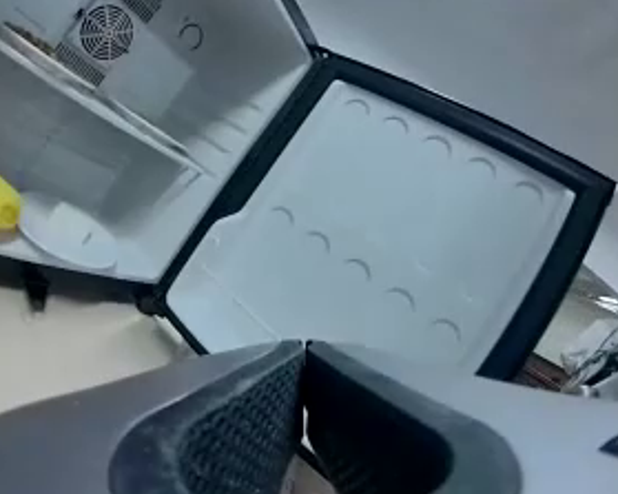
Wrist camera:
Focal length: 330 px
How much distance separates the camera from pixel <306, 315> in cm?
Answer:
39.3 centimeters.
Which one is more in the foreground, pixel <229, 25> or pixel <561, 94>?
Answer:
Pixel <229, 25>.
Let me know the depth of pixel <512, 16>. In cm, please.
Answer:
172.9 centimeters.
